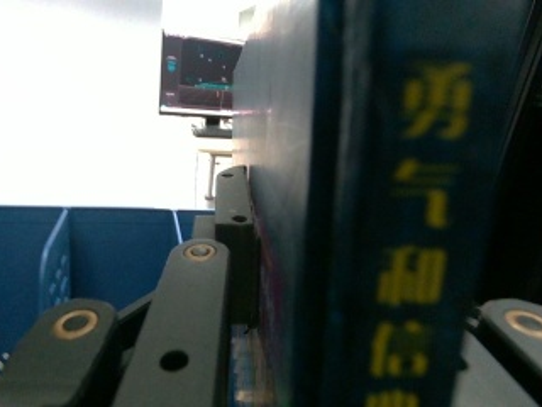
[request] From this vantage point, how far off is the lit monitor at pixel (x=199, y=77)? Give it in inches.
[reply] 64.3
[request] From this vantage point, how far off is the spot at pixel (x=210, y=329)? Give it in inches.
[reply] 2.4
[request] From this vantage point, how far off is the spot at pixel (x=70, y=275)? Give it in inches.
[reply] 11.3
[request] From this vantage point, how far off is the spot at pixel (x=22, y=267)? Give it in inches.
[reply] 10.8
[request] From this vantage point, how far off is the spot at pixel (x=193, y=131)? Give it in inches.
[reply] 65.0
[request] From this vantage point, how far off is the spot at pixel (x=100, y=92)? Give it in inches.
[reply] 58.7
